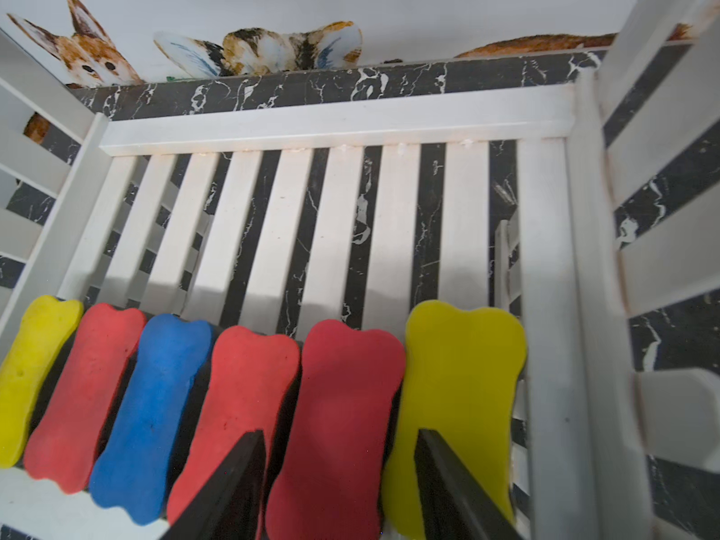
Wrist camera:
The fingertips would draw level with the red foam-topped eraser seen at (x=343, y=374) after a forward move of 0.018 m.
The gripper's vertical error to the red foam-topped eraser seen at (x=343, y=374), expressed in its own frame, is 0.011 m up.
